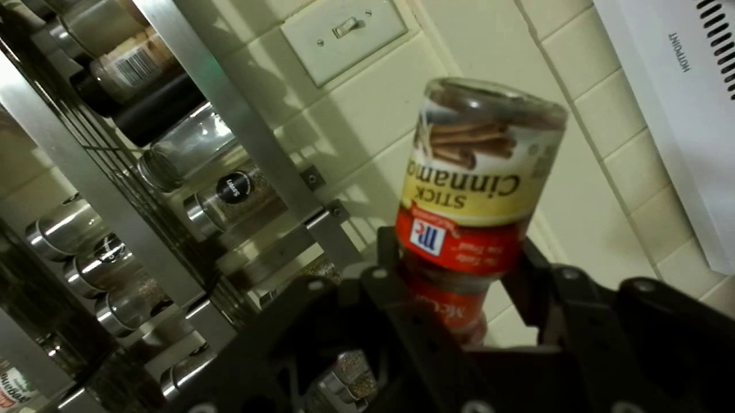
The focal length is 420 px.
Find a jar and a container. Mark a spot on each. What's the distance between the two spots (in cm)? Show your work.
Jar: pixel (70, 227), depth ≈ 37.4 cm
Container: pixel (100, 268), depth ≈ 37.9 cm
Gap across the image ≈ 4.4 cm
Depth gap = 37.9 - 37.4 = 0.5 cm
Straight-line distance = √(gap across the image² + depth gap²) = √(4.4² + 0.5²) = 4.4 cm
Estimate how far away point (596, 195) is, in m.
0.529
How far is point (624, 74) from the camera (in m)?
0.513
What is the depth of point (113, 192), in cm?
33.4
